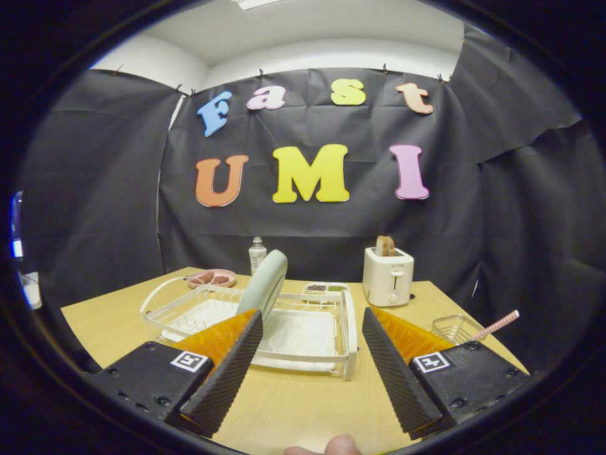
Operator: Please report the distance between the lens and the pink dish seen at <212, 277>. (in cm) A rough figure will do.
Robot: approx. 74 centimeters
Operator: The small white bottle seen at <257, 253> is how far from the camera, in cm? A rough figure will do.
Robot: approx. 65 centimeters
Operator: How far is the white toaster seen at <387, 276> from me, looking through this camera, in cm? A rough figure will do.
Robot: approx. 50 centimeters
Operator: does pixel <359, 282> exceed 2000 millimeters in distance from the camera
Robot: no
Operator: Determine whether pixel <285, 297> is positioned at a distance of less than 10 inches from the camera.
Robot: no
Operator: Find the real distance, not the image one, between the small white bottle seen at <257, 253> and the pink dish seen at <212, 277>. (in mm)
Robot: approx. 270 millimeters
